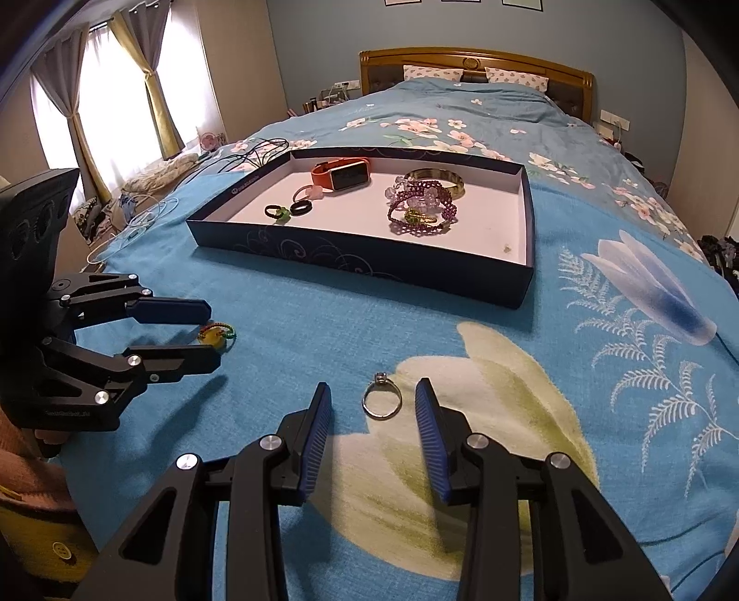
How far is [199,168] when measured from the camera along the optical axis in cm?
84.5

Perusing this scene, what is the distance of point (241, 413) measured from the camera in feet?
0.428

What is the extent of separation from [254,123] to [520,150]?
2472mm

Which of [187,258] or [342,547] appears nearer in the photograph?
[342,547]

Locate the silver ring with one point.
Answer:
(381,402)

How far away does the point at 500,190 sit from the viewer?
25.6 centimetres

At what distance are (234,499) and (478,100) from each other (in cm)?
186.4

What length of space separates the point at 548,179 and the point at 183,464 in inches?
26.29

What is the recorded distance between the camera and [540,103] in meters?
1.083

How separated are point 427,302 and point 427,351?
3.4 cm

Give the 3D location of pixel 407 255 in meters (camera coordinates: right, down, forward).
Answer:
(0.021, -0.037, 0.159)

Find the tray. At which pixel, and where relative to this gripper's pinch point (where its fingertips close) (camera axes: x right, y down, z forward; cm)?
[370, 266], offset (-0.2, -7.1, 4.9)

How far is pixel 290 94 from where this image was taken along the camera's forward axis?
6.969 ft

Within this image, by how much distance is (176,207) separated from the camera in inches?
13.91

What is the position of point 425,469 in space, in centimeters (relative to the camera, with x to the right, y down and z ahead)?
(2.3, 6.2, 10.5)

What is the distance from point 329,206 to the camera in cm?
25.7

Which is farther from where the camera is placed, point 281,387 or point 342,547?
point 281,387

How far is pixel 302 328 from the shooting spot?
0.163 m

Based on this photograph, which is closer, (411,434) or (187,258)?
(411,434)
